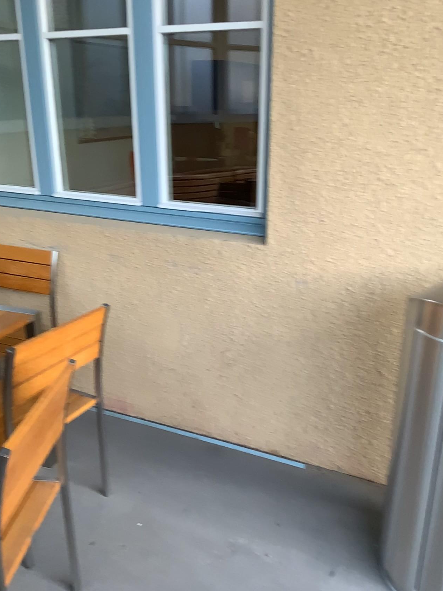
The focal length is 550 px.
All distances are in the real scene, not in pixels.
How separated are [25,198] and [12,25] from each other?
134 centimetres

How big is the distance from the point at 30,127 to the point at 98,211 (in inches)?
46.5

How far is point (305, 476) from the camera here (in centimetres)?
241

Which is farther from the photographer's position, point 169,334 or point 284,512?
point 169,334

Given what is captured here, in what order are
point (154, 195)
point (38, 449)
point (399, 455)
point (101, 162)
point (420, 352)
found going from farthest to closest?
1. point (101, 162)
2. point (154, 195)
3. point (399, 455)
4. point (420, 352)
5. point (38, 449)

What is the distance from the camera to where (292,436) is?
251cm

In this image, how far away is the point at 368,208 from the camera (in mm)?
2045

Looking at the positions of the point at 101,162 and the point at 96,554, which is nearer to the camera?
the point at 96,554

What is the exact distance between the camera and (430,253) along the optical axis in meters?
1.99

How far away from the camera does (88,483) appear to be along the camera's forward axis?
7.75ft

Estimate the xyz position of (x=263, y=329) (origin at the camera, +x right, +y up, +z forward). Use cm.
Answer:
(18, -15, 240)

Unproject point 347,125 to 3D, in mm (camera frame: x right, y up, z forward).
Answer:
(452, 611, 1980)

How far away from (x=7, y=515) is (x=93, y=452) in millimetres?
1267

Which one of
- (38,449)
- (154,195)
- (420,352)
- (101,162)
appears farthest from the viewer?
(101,162)

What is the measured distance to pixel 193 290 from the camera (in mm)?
2488

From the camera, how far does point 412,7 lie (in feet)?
5.82

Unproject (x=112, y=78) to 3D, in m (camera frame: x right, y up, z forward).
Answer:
(-0.86, 1.70, 4.31)

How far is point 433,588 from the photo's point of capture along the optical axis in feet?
5.70

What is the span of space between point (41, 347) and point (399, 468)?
1.20 m

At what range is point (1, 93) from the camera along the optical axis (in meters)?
3.36

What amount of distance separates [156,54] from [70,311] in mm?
1309

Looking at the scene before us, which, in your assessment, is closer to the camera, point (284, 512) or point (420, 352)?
point (420, 352)

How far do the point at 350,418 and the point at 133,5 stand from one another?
1.99 m
